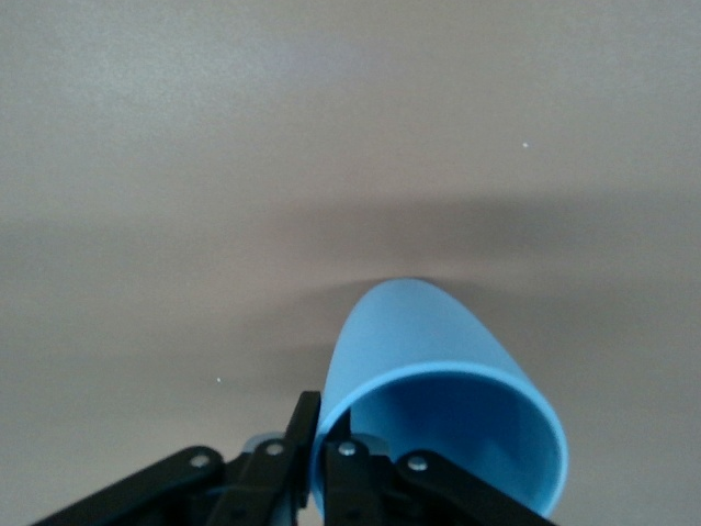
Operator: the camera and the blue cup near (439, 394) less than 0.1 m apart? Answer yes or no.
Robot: no
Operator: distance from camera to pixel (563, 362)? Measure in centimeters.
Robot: 23.5 cm
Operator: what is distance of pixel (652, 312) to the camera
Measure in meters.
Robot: 0.227 m
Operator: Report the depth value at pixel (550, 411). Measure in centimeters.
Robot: 12.5 cm
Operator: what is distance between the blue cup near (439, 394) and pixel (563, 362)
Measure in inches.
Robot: 3.1 in
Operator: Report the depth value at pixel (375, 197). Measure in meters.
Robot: 0.208 m
